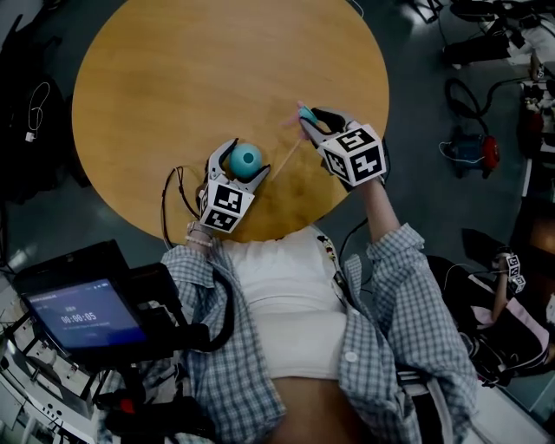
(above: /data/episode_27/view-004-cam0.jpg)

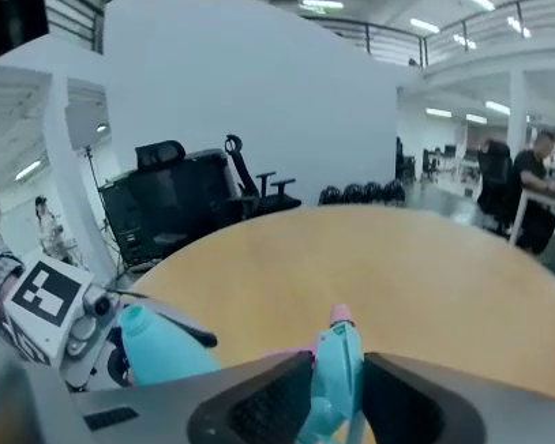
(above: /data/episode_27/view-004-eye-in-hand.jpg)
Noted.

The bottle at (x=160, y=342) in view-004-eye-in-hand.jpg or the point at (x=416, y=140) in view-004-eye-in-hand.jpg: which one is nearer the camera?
bottle at (x=160, y=342) in view-004-eye-in-hand.jpg
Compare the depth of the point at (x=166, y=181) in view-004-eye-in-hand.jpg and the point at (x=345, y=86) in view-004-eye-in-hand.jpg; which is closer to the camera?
point at (x=166, y=181) in view-004-eye-in-hand.jpg
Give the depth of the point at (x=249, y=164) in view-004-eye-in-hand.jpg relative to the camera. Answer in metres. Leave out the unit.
2.50
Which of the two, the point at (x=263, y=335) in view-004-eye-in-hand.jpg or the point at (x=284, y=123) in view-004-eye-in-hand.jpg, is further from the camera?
point at (x=284, y=123) in view-004-eye-in-hand.jpg
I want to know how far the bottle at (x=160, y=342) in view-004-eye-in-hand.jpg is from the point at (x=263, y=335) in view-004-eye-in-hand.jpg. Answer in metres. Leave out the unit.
0.17
